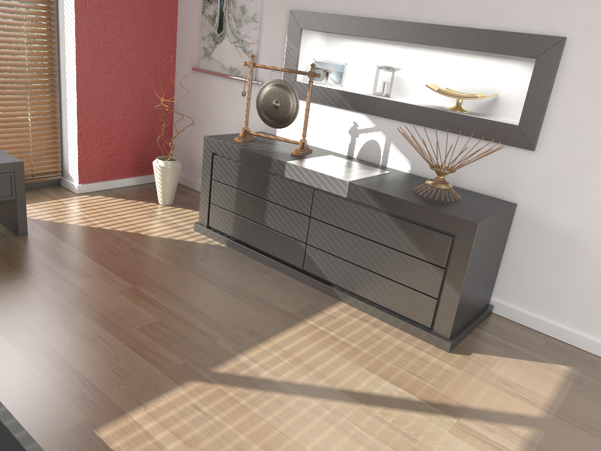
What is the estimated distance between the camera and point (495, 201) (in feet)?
8.22

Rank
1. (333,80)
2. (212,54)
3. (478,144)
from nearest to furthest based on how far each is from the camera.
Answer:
(478,144), (333,80), (212,54)

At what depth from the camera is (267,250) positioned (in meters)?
2.94

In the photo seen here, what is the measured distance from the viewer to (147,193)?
3.86 meters

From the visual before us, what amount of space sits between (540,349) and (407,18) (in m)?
1.79

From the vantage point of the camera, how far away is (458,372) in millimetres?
2176

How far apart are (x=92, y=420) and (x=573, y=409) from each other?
1780 millimetres

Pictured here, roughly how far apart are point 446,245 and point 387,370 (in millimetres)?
586

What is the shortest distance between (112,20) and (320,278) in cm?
226

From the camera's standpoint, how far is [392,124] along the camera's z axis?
2913 millimetres

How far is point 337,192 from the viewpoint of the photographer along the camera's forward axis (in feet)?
8.36

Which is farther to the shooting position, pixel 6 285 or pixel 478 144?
pixel 478 144

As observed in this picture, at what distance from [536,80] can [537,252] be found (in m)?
0.82

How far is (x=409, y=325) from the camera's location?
7.92ft

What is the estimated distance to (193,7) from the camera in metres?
3.73

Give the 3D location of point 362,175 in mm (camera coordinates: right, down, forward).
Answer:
(315, -256, 2651)

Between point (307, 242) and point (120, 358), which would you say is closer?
point (120, 358)

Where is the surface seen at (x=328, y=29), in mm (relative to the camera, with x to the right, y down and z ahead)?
(163, -1146, 3037)

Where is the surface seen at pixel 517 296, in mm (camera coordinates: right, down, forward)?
(1108, 361, 2653)

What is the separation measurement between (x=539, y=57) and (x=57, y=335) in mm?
2395

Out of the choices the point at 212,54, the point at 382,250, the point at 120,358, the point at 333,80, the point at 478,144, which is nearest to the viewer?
the point at 120,358

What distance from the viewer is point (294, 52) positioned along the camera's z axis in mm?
3222
